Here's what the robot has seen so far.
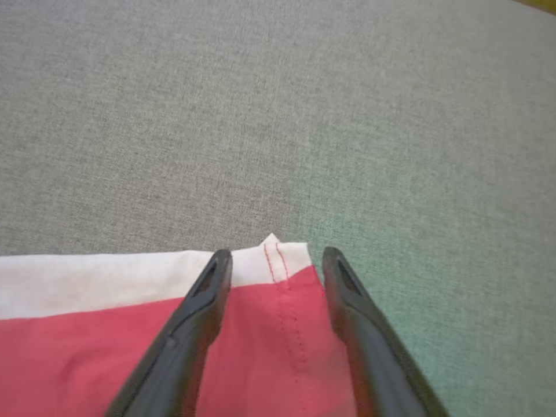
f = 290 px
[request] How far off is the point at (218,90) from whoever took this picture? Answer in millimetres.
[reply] 171 millimetres
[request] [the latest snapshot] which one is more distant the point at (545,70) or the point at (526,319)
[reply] the point at (545,70)
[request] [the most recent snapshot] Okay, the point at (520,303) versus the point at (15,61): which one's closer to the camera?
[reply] the point at (520,303)
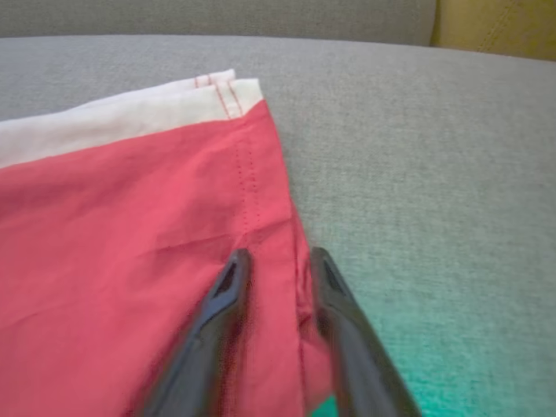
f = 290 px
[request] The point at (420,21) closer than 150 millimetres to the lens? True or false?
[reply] false
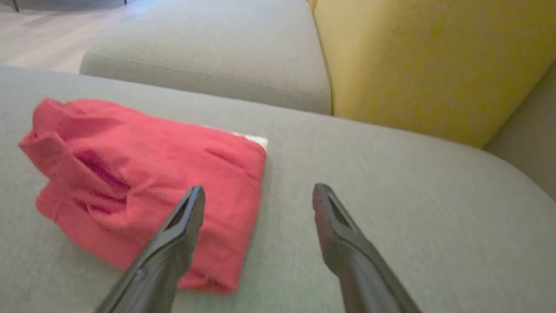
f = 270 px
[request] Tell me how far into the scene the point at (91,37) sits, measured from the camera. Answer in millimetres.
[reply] 1458 millimetres
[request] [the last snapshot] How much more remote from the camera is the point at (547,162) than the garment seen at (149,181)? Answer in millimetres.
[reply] 331 millimetres
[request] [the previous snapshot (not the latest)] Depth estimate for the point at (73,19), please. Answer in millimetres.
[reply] 315 millimetres
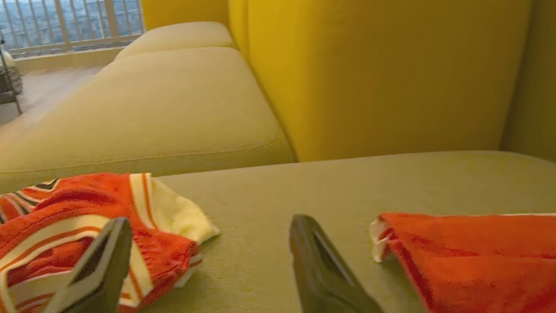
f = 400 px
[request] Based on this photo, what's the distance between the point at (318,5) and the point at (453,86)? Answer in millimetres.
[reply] 230 millimetres
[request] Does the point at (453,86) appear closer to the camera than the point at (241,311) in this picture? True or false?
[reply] false
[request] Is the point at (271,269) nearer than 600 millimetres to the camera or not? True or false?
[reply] true
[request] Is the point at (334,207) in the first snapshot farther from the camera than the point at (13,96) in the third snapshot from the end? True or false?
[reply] false
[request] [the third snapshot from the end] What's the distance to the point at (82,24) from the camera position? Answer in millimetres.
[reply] 316 millimetres
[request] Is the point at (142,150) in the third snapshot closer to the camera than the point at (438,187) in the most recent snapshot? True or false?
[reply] true
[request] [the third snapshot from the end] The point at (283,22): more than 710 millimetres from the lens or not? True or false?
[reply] false
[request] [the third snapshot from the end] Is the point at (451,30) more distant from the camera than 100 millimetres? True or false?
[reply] true
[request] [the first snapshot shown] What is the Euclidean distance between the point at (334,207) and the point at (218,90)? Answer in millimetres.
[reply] 96 millimetres
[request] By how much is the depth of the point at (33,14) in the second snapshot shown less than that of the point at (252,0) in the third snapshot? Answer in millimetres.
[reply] 716 millimetres
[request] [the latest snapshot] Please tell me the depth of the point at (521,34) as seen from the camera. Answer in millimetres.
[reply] 636 millimetres
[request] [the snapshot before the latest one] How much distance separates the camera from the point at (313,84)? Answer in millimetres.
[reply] 623 millimetres
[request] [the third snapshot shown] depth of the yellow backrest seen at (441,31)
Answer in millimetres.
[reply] 459 millimetres
